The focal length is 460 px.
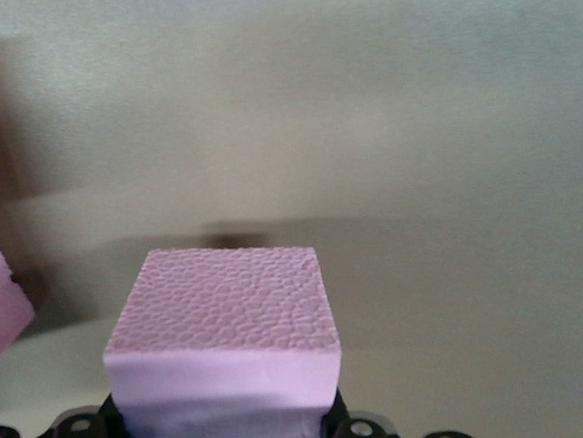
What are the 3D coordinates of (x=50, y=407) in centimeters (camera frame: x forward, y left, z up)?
(22.0, 12.0, -9.4)

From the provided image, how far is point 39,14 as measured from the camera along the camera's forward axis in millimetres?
164

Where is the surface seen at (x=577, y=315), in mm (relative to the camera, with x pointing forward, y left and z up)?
(225, -134, -45)

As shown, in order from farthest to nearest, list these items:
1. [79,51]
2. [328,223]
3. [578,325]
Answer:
[578,325], [328,223], [79,51]

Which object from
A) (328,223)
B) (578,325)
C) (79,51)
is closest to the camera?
(79,51)

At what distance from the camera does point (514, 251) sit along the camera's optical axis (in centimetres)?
21.1

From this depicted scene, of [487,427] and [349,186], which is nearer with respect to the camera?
[349,186]

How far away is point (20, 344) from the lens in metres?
0.208

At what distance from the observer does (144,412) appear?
120 millimetres

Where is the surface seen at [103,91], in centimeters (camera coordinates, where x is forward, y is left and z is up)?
(17.5, 7.3, 5.0)

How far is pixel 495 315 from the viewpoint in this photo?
22.1 cm

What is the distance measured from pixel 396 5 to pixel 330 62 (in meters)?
0.031

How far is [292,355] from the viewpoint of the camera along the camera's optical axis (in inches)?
4.57

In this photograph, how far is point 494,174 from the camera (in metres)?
0.198

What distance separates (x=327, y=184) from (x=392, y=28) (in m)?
0.064

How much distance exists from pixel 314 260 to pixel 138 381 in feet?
0.229

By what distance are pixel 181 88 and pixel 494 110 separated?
12.4cm

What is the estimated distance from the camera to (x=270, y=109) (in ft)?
0.597

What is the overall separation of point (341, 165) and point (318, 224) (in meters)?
0.027

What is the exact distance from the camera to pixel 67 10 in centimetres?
16.4

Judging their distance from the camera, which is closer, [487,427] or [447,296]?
[447,296]

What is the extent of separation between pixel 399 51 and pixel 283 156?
0.060m
